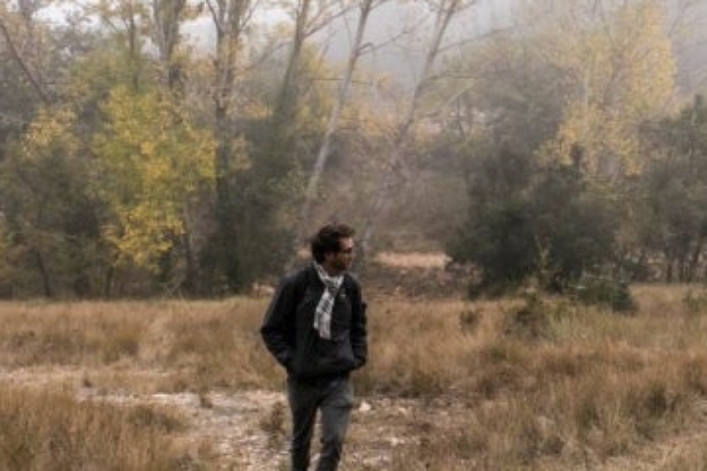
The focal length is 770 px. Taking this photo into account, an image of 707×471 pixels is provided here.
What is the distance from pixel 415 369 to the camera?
9.17 m

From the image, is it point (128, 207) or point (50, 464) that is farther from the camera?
point (128, 207)

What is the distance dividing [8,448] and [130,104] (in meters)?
15.2

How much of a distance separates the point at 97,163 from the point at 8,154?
3.48 meters

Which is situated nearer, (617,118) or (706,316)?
(706,316)

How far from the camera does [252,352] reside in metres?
10.8

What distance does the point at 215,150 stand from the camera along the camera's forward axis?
20.4 m

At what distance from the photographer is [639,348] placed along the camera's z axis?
32.5ft

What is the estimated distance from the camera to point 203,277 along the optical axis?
73.1 ft

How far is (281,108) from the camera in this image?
2316 cm

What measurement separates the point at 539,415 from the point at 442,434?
0.97 metres

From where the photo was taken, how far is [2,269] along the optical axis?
75.6ft

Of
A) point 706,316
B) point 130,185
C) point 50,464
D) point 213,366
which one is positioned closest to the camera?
point 50,464

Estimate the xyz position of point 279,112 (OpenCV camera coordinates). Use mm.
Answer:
(-2224, -3751, 23098)

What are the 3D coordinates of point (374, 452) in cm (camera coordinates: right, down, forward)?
(19, 185, 692)

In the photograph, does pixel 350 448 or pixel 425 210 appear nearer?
pixel 350 448

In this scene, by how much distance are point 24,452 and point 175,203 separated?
48.3 ft

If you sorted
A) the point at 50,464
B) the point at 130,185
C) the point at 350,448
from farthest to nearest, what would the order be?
the point at 130,185, the point at 350,448, the point at 50,464

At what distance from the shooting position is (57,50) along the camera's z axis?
29858 millimetres

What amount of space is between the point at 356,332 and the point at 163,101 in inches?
640

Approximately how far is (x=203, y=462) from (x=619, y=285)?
1097 cm

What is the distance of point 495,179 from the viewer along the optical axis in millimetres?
22212

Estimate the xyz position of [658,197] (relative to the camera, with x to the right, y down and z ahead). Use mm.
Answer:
(10303, -1313, 25529)
